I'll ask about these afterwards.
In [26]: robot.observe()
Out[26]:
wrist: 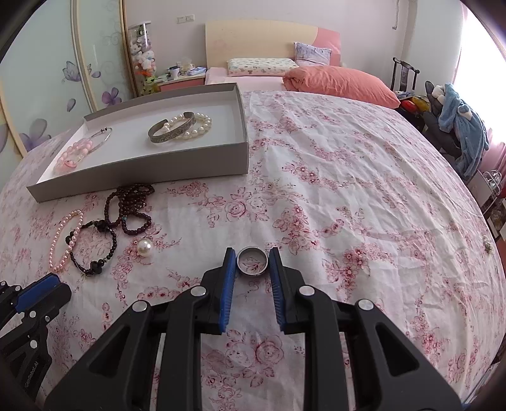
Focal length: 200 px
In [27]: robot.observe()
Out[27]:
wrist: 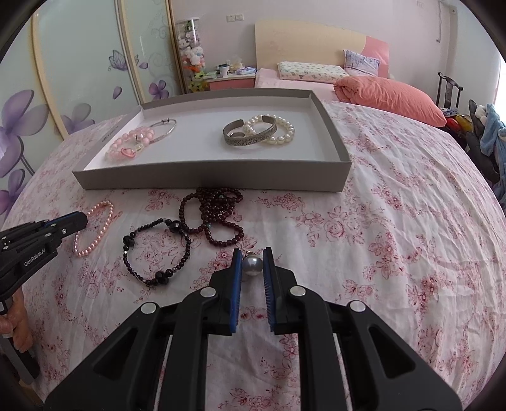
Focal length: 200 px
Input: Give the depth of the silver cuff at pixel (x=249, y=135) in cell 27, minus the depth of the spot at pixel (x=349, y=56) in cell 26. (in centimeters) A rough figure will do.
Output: -142 centimeters
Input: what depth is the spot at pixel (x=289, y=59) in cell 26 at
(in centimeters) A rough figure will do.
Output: 156 centimeters
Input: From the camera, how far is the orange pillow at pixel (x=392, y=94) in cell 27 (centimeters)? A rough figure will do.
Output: 74 centimeters
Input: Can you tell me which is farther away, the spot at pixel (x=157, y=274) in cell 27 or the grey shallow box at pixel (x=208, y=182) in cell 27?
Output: The grey shallow box at pixel (x=208, y=182) in cell 27
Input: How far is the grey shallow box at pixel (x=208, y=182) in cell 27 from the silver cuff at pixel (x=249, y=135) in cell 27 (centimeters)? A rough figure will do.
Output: 9 centimeters
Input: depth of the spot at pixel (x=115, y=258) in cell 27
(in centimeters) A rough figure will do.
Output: 13 centimeters
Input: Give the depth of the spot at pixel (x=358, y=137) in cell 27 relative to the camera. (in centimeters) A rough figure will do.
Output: 23 centimeters
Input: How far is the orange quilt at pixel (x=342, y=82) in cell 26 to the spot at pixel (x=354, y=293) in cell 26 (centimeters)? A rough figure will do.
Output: 115 centimeters
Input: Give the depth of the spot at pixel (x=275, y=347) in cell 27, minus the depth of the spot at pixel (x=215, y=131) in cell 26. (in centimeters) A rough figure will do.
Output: -14 centimeters
